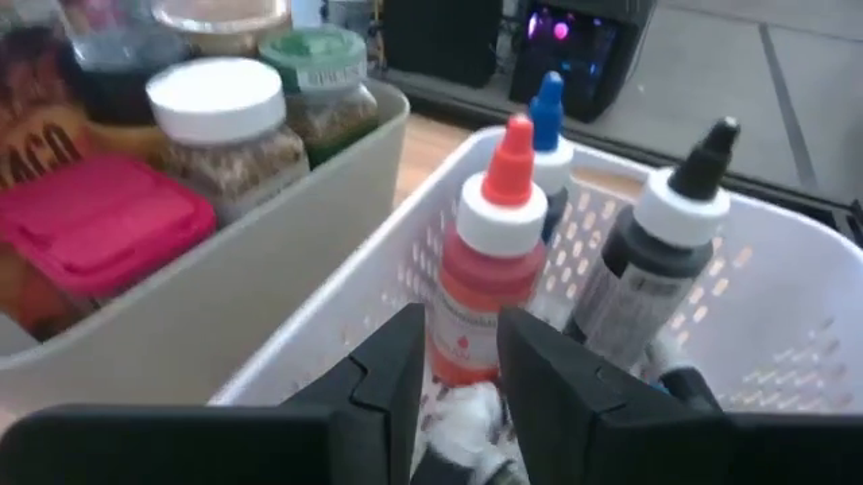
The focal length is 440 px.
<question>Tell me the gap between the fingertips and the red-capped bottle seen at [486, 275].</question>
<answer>34 millimetres.</answer>
